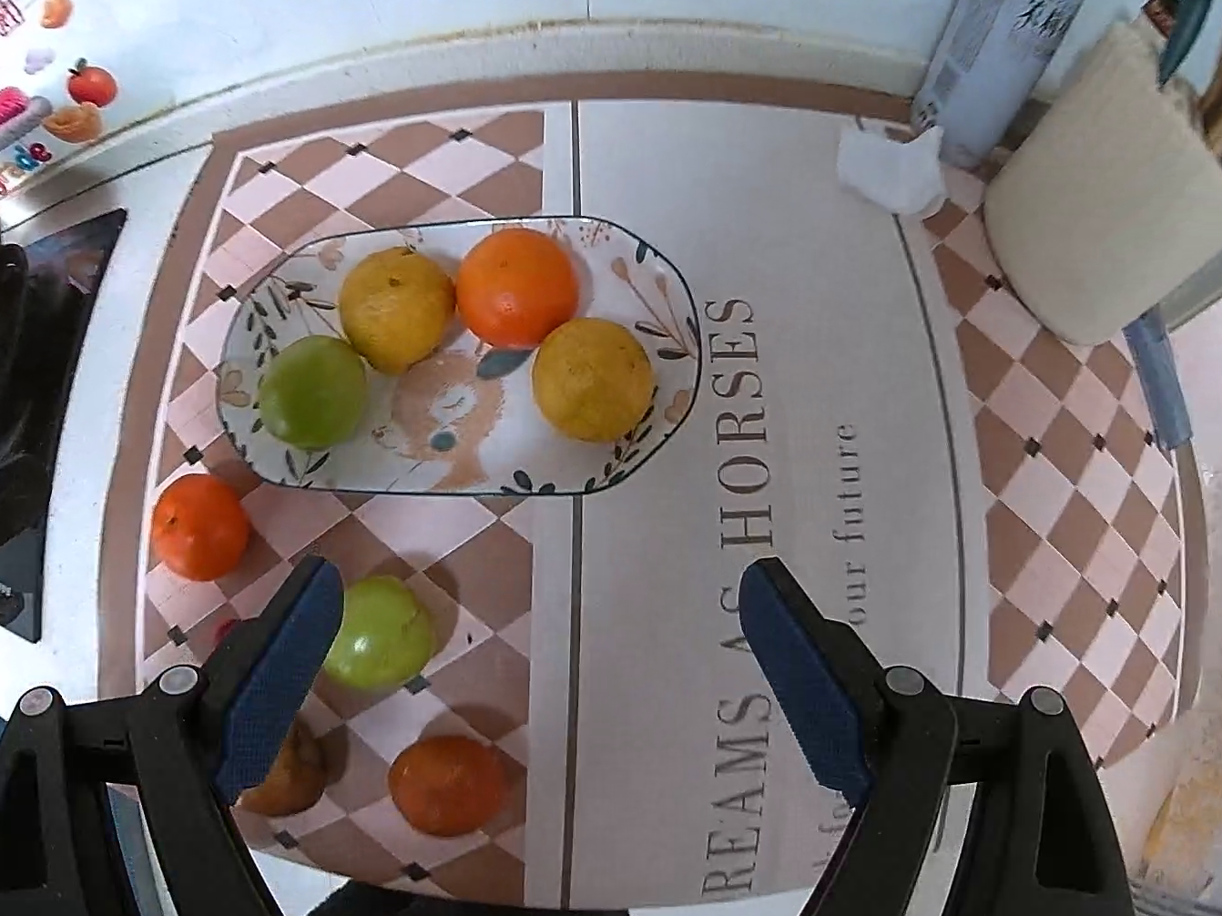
Prompt: To keep a tool well away from the green apple seen at <383, 645>, on which side of the yellow fruit seen at <590, 370> should it wait, right or left in the image?
Response: right

Prompt: Which item needs a wide doorway for the arm to carry it through, the yellow fruit seen at <590, 370> or the flower-patterned plate seen at <459, 422>?
Response: the flower-patterned plate

Prompt: With image rows numbered from the top starting at zero, is the row number of the green apple seen at <383, 645> smaller than that of the yellow fruit seen at <590, 370>?
Response: no

Prompt: If you number the objects in this photo along a horizontal line so that the yellow fruit seen at <590, 370> gets a smaller number than the green apple seen at <383, 645>, do you start counting from the right or left?
Response: right

Prompt: Which would be harder to squeeze onto a nearly full shelf, the flower-patterned plate seen at <459, 422> or the yellow fruit seen at <590, 370>?
Response: the flower-patterned plate

